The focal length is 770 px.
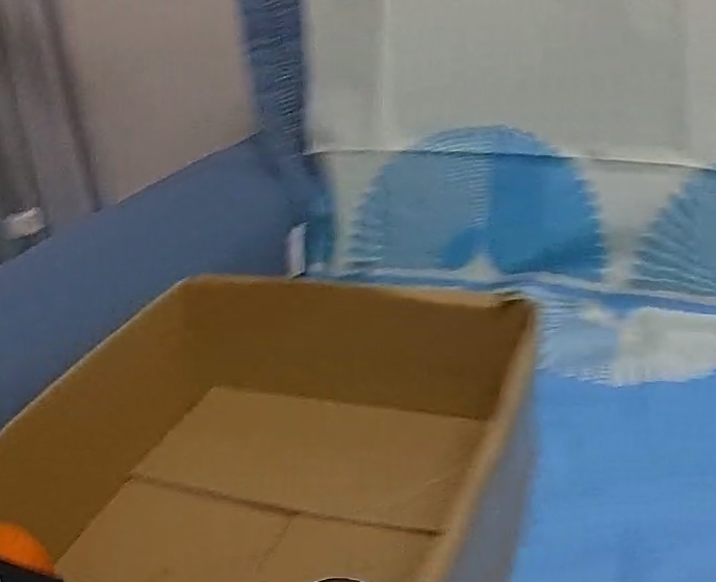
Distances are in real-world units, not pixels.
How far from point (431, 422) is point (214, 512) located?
0.576 feet

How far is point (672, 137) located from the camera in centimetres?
70.0

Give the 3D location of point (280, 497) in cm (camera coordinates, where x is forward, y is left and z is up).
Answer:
(51.7, 5.3, -14.0)

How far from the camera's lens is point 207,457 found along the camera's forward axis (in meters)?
0.565

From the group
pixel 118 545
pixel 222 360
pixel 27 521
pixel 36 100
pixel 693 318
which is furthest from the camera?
pixel 36 100

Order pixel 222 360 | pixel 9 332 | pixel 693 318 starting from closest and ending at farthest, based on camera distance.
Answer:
pixel 9 332 < pixel 222 360 < pixel 693 318

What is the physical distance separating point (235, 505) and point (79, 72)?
2.965ft

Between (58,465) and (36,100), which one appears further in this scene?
(36,100)

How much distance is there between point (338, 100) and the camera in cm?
82.7

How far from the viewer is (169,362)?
0.598m

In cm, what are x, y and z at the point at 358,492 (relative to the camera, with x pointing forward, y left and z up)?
(51.2, 0.0, -13.5)

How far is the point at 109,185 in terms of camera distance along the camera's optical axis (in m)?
1.249

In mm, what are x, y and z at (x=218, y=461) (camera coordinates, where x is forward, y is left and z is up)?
(560, 104, -124)

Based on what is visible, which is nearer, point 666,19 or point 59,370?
point 59,370

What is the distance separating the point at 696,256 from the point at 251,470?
47.1cm

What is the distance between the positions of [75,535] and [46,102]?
819 millimetres

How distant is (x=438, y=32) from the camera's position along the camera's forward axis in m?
0.770

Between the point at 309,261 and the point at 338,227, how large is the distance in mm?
50

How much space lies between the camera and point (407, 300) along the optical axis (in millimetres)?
558

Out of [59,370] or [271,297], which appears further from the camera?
[271,297]

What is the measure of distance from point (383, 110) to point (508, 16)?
16.5cm

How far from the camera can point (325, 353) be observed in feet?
1.979

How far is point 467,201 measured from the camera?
2.602ft
